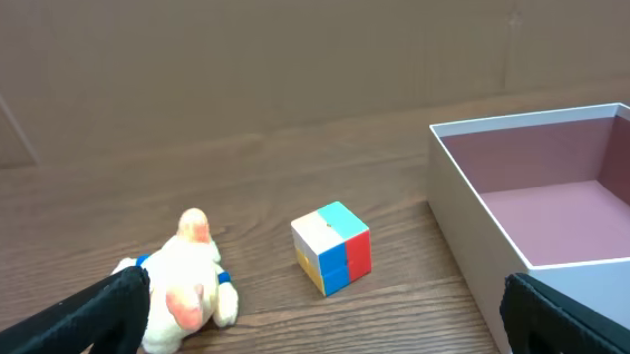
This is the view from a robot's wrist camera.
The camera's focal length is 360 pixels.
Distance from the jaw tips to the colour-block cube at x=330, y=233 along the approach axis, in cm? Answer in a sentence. Counting only the direction the gripper points, the colour-block cube at x=330, y=233 is ahead of the jaw tips by 16.3 cm.
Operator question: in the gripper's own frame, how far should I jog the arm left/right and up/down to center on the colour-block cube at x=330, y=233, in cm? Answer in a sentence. To line the gripper up with the colour-block cube at x=330, y=233 in its own frame, it should move 0.3 cm to the right and 11.1 cm down.
